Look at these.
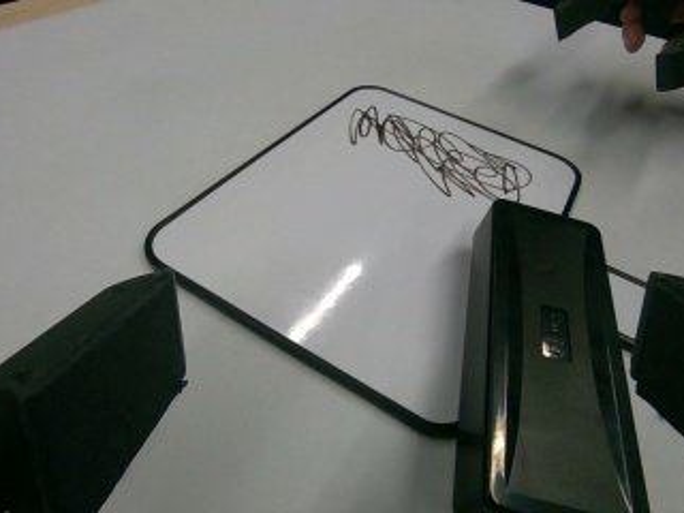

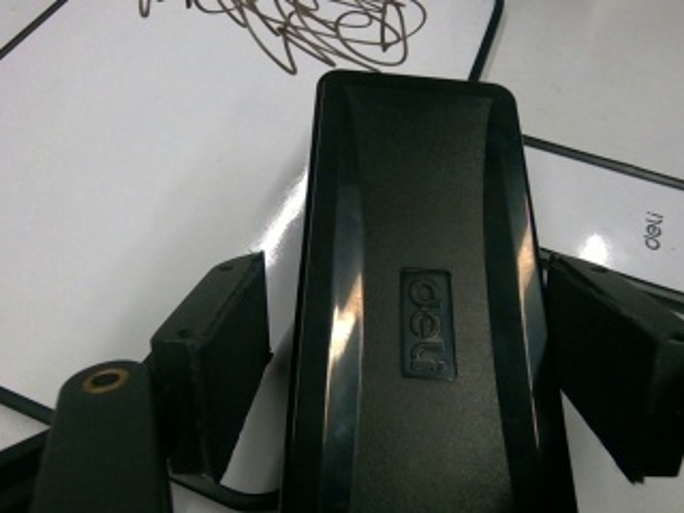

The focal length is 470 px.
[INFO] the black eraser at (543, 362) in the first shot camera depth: 14.8 centimeters
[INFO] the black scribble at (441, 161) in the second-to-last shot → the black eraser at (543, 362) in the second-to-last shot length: 15.5 centimeters
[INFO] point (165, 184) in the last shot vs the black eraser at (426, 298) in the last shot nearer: the black eraser at (426, 298) in the last shot
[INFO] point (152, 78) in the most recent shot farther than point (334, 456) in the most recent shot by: 8.8 centimeters
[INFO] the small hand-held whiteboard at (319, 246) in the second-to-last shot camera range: 21.8 centimeters
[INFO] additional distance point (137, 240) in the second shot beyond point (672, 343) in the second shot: 7.4 centimeters
